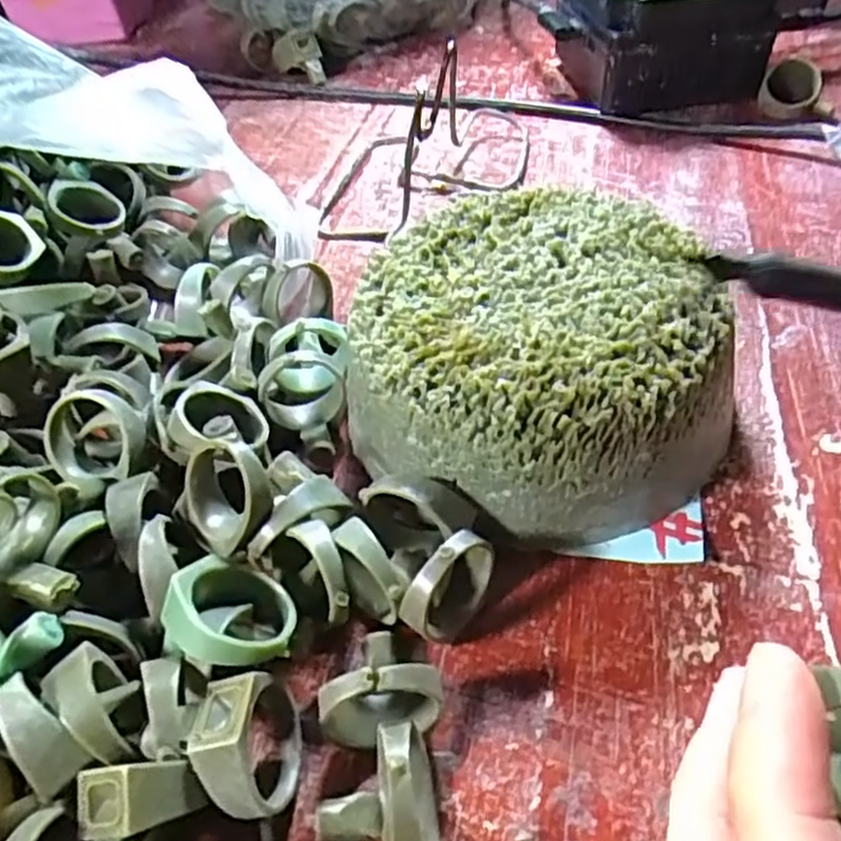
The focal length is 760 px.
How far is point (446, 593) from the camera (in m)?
0.173
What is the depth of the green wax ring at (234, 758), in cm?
15.5
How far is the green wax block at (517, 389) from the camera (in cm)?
21.5
